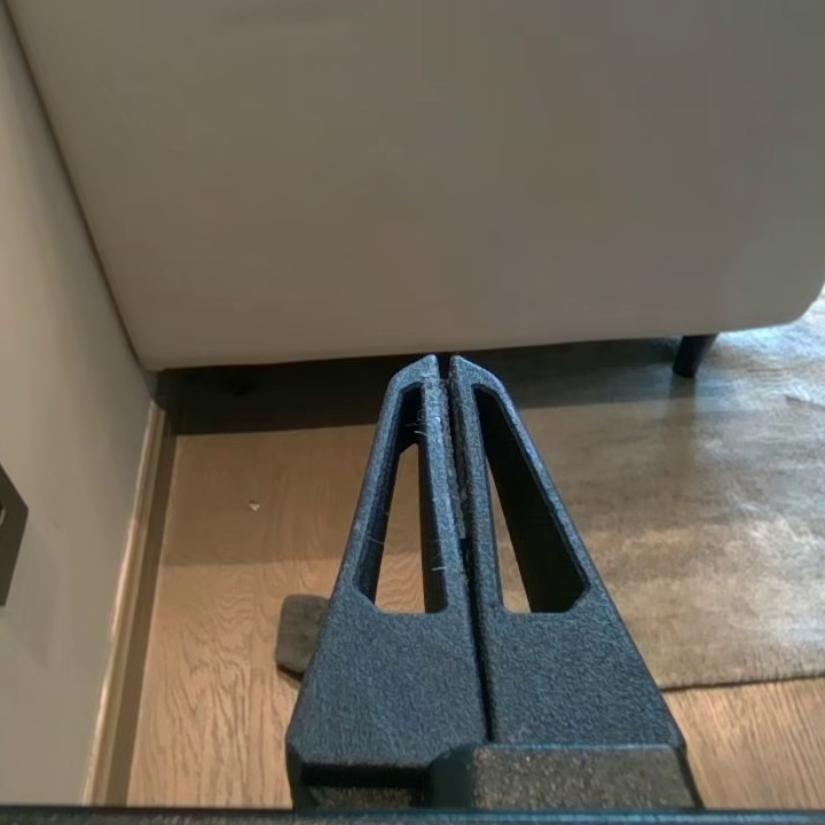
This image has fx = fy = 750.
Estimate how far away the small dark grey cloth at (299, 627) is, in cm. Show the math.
True size: about 8.2 cm
Opposite edges: (291, 674), (306, 595)
Size in the image = sqrt((306 - 291)^2 + (674 - 595)^2) = 80 px
Depth = focal length * true size / size in the image = 750 * 8.2 / 80 = 76.9 cm
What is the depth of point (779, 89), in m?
0.707
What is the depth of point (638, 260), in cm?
84.8
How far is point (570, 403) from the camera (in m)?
1.056
